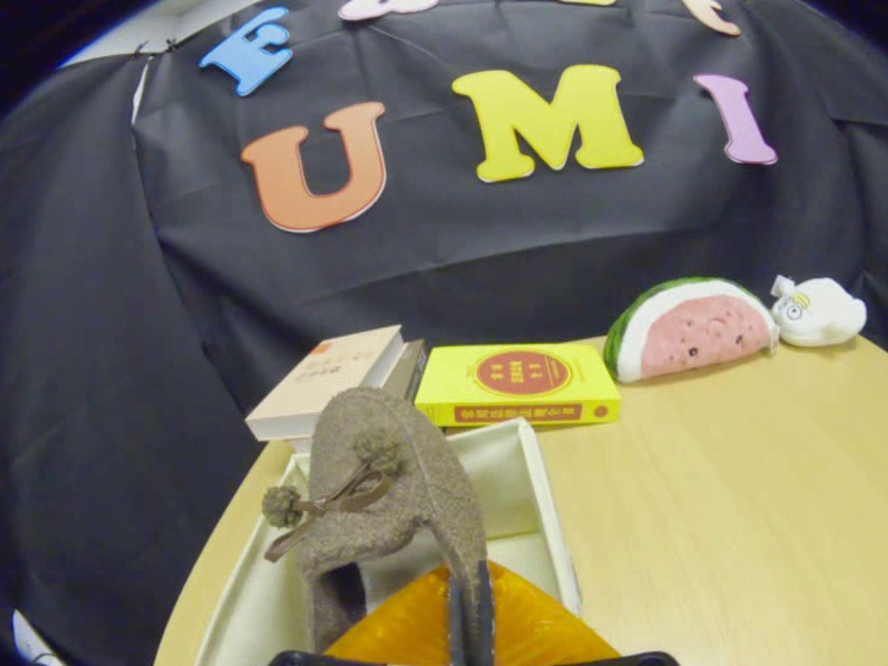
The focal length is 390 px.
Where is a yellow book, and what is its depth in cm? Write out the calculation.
Pixel: (489, 382)
Edge pixels: (419, 386), (613, 383)
Apparent span = √((613 − 419)² + (386 − 383)²) = 194 px
Physical span ≈ 26.1 cm
Depth = focal length × physical span / apparent span = 390 × 26.1 / 194 = 52.5 cm
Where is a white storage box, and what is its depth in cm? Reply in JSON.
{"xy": [256, 620], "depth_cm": 16.4}
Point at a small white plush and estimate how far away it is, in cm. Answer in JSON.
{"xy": [809, 325], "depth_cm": 49.6}
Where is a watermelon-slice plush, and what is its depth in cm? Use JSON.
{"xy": [695, 325], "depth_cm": 51.2}
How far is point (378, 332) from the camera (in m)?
0.673
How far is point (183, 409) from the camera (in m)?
0.718
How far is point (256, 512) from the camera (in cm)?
44.7
